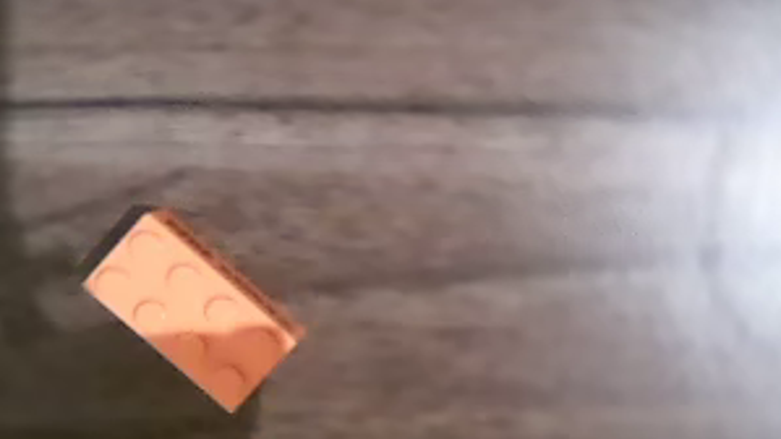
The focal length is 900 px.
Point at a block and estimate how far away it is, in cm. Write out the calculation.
Pixel: (199, 312)
Opposite edges: (153, 345), (228, 261)
Size in pixels = √((228 − 153)² + (345 − 261)²) = 113 px
Real size ≈ 2.0 cm
Distance from the camera = focal length × real size ÷ size in pixels = 900 × 2.0 ÷ 113 = 15.9 cm
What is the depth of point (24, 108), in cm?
17.3
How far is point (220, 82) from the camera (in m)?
0.17
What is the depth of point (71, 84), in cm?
17.3
